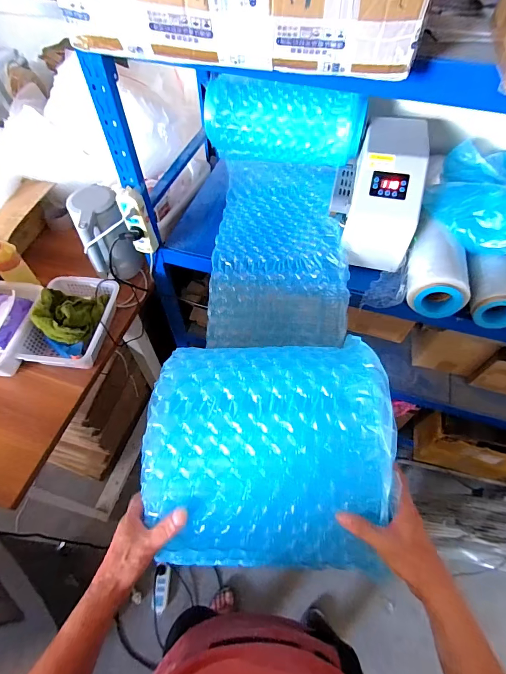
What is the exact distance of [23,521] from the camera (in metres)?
1.374

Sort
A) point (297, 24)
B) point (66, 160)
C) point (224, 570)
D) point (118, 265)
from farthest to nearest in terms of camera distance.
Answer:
point (224, 570) → point (66, 160) → point (118, 265) → point (297, 24)

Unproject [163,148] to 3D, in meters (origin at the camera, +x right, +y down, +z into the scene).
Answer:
(-0.284, -0.601, 1.100)

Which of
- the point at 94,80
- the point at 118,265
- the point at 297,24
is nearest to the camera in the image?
the point at 297,24

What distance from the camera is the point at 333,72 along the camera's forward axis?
1.450ft

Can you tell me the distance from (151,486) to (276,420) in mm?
196

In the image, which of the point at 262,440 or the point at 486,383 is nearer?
the point at 262,440

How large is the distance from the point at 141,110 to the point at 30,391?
32.71 inches

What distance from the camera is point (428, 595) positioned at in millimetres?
405

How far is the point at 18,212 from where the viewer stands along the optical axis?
0.989 m

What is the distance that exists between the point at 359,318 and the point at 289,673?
1.038 m

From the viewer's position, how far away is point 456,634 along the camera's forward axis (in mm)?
380

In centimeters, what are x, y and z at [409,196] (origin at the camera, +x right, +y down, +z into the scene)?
(34.7, -31.2, 76.8)

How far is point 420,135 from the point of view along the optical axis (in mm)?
811

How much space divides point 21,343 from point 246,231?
640mm

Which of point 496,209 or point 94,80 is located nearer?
point 94,80

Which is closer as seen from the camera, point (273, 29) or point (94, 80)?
point (273, 29)

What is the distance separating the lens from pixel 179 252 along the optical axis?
973 mm

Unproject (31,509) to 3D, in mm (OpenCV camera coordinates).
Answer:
(-883, 690, 1381)

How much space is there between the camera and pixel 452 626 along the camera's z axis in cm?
38.5

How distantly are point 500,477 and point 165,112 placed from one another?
163.9 cm

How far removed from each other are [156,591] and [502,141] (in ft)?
6.563

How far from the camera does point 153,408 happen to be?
0.518m
